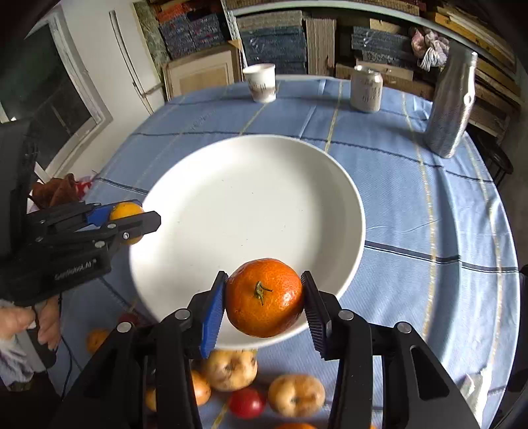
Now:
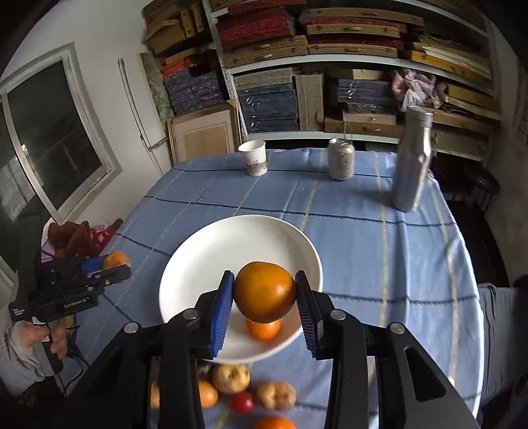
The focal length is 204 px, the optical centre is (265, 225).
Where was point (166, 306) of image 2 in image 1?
[142, 261]
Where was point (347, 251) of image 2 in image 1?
[385, 189]
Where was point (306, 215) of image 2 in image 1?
[328, 143]
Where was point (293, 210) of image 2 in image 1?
[312, 136]
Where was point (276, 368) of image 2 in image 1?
[295, 352]
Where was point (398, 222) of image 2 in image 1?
[437, 166]
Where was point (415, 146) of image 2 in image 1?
[460, 84]
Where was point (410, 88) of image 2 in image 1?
[431, 47]
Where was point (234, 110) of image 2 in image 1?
[236, 50]
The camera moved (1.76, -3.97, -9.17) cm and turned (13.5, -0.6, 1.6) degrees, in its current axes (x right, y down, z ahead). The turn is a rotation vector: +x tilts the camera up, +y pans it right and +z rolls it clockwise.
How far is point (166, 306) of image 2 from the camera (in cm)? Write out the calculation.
In image 1: (142, 261)
Lens distortion: too large to triangulate
Estimated depth ~ 27.2 cm
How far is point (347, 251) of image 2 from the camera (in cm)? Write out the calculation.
In image 1: (385, 189)
Lens distortion: too large to triangulate
Estimated depth ~ 32.0 cm
